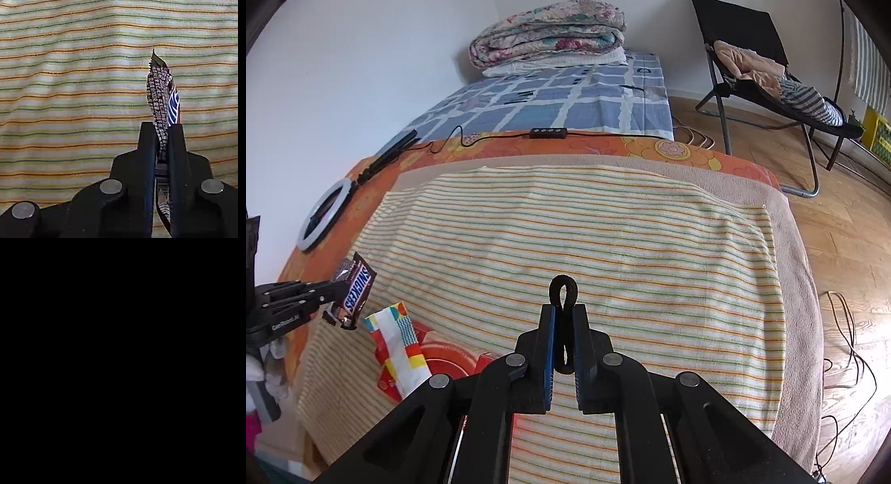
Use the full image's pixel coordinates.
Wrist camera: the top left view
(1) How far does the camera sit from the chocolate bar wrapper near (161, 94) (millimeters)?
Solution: approximately 127 mm
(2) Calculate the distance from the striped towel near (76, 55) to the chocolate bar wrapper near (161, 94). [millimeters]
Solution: approximately 96 mm
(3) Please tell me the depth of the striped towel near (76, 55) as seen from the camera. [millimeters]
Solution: approximately 201 mm
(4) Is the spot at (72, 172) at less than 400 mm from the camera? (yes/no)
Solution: yes
